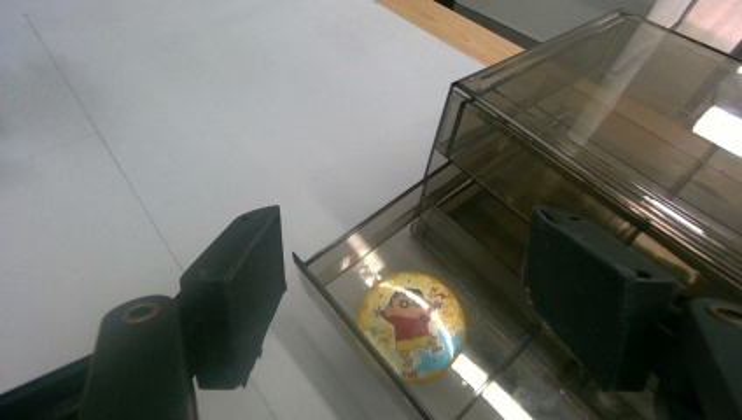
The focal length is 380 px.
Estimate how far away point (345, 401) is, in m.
0.17
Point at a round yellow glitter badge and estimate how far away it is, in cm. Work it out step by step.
Location: (410, 321)
Endpoints: (381, 281), (449, 363)
Span in pixels = √((449 - 381)² + (363 - 281)²) = 107 px
Physical span ≈ 4.1 cm
Depth = focal length × physical span / span in pixels = 380 × 4.1 / 107 = 14.6 cm
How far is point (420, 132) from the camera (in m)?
0.29
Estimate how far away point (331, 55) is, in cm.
34.0
